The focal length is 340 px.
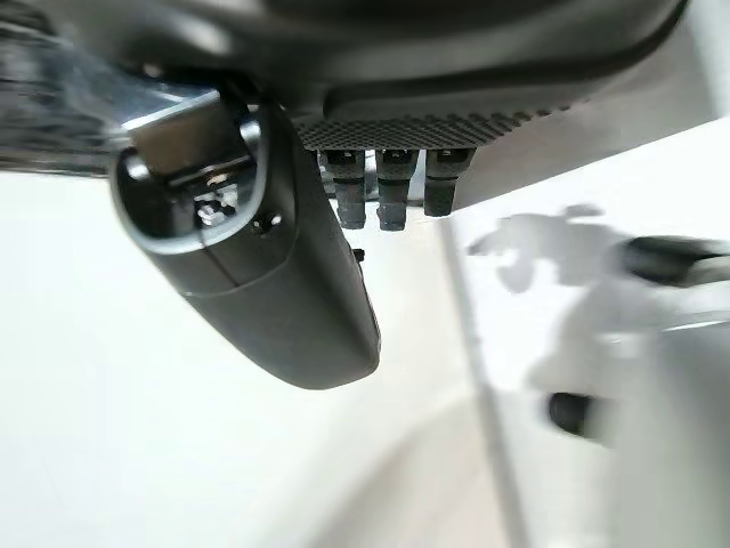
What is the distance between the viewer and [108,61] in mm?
46

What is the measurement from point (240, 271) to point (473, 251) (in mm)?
703

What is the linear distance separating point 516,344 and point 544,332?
5.7cm

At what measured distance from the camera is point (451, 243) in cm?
74.3

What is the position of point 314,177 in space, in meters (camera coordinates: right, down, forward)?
(-0.009, -0.020, 0.063)

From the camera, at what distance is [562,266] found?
1.986ft

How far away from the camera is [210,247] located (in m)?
0.051

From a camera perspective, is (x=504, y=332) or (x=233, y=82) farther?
(x=504, y=332)

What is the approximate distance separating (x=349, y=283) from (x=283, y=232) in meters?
0.025

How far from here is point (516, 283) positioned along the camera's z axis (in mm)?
657

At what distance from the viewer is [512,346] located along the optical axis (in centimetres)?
67.2

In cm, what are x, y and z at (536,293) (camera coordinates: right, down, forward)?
(31.9, 1.5, 63.6)

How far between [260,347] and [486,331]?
69.3cm

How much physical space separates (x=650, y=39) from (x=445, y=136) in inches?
1.38

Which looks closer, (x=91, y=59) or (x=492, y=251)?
(x=91, y=59)

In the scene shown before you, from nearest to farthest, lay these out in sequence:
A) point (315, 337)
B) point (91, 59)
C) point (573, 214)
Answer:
point (91, 59) → point (315, 337) → point (573, 214)

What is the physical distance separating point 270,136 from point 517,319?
0.688 metres

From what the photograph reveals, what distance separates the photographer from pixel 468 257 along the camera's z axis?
28.32 inches

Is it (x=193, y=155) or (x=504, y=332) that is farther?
(x=504, y=332)

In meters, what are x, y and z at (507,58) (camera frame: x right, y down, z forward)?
(0.020, -0.031, 0.047)

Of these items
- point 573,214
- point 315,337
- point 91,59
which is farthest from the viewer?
point 573,214

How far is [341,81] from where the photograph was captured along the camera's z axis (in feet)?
0.165

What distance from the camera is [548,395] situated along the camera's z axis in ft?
2.088
